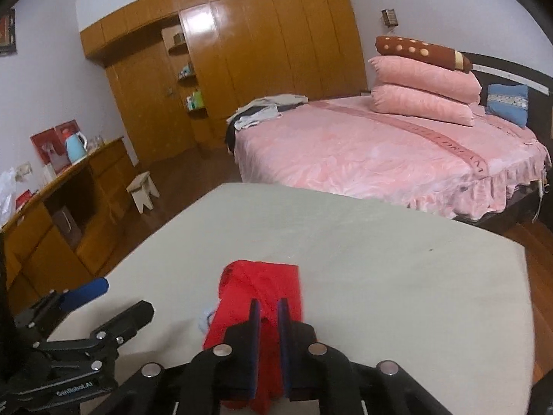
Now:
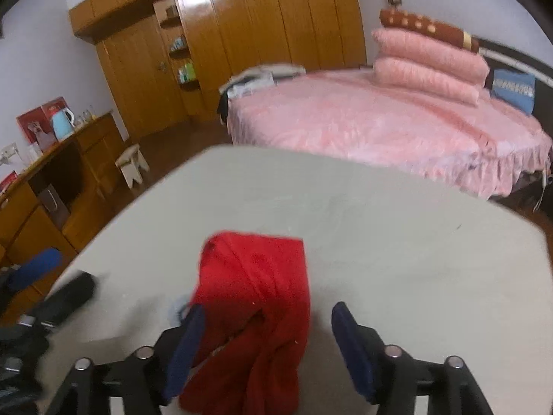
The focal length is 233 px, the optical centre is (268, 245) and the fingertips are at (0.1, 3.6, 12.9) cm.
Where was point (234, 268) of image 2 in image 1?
[249, 287]
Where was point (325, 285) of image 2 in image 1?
[319, 300]
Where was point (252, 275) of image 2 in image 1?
[262, 292]
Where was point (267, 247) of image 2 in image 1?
[271, 271]
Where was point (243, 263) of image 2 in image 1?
[253, 282]
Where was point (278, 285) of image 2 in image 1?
[281, 298]
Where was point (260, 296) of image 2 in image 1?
[268, 307]
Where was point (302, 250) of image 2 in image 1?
[297, 273]
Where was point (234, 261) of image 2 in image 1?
[248, 282]
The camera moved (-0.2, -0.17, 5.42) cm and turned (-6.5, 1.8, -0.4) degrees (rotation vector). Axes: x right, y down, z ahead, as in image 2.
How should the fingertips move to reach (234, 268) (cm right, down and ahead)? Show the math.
In image 1: (249, 287)
Lens distortion: too large to triangulate
Depth by eye ≈ 13.8 cm
Right of the camera = (x - centre x) * depth / focal length = (234 - 268) * 13.8 / 233 = -2.0 cm
Down from the camera = (y - centre y) * depth / focal length = (268 - 245) * 13.8 / 233 = 1.4 cm
Offset = (right, down, depth) - fingertips = (-2.0, 1.4, 13.8) - (0.1, 3.6, 12.9) = (-2.1, -2.2, 0.9) cm
Between the fingers? no
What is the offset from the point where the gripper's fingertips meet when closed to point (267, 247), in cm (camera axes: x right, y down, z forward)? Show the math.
In image 1: (271, 271)
Lens distortion: small
Corrected for the turn = (271, 271) rotated by (6.5, -1.8, 0.4) degrees = (264, 244)
Disparity in x = 264 - 267 = -3 px, too small to triangulate
Depth by eye ≈ 15.7 cm
Right of the camera = (x - centre x) * depth / focal length = (267 - 268) * 15.7 / 233 = -0.1 cm
Down from the camera = (y - centre y) * depth / focal length = (247 - 245) * 15.7 / 233 = 0.1 cm
Offset = (right, down, depth) - fingertips = (-0.1, 0.1, 15.7) - (0.1, 3.6, 12.9) = (-0.2, -3.5, 2.8) cm
Between the fingers? no
